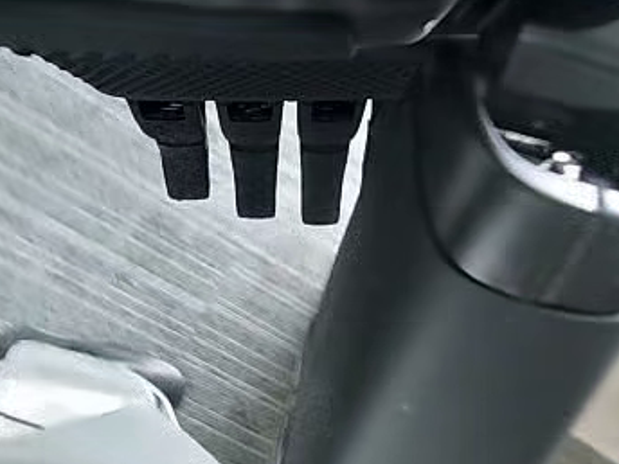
need distance the surface at (317, 128) to the surface at (279, 310)
Report lengths in millimeters. Leave out the unit.

575

Say the depth of the surface at (279, 310). Report lengths in millimeters. Leave out the unit.

706

Of the two, the surface at (137, 198) and the surface at (511, 130), which is closest to the camera?

surface at (511, 130)

How far is the surface at (38, 42) from me, looking through this camera? Report lengths in millimeters. Leave out the unit.

60

